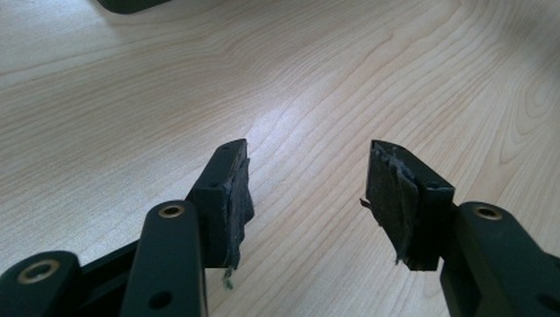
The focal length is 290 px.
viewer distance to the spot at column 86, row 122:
13.4 cm
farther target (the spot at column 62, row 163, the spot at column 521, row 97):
the spot at column 521, row 97
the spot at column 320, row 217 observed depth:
15.0 cm
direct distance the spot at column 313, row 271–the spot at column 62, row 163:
12.3 cm
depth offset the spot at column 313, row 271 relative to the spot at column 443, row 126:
-7.1 cm
